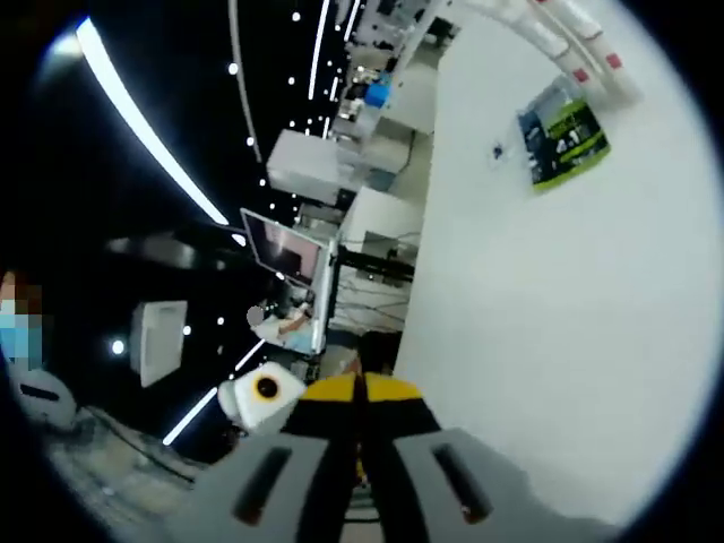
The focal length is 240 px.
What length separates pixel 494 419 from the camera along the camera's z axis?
0.602 feet

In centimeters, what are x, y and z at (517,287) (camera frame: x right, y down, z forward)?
(17.0, 2.0, 21.9)

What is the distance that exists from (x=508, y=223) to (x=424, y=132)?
10.657ft

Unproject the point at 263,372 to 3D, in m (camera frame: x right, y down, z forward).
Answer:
(-0.095, 0.099, 0.198)

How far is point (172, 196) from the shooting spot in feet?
6.692

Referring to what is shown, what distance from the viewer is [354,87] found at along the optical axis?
3.897 m

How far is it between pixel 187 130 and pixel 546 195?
10.460 ft

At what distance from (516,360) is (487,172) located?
10.97 inches

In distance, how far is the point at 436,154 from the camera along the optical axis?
0.539m

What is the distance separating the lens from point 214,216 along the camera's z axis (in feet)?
9.013

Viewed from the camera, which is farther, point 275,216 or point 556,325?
point 275,216

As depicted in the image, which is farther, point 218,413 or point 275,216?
point 275,216

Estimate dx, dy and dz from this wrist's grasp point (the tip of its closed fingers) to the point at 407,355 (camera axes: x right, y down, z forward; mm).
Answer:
(77, 110, 301)

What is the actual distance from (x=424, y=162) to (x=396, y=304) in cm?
186.3

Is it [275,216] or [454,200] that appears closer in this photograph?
[454,200]

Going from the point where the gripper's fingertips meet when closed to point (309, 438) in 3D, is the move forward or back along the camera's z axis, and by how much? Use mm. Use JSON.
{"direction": "back", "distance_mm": 70}

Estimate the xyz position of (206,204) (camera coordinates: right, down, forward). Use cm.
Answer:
(-194.0, -82.1, 241.5)

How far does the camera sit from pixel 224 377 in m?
4.488

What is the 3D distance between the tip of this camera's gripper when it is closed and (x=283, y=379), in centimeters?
12.6

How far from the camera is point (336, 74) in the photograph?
14.360 feet

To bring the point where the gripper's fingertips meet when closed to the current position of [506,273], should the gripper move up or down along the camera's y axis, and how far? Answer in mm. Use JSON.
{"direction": "up", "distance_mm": 51}

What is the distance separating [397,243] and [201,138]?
280.0cm

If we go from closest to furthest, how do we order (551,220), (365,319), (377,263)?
1. (551,220)
2. (377,263)
3. (365,319)

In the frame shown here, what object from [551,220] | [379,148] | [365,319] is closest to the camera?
[551,220]

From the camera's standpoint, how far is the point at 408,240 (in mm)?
2000

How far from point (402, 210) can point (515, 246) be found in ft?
6.027

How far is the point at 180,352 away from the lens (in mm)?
2198
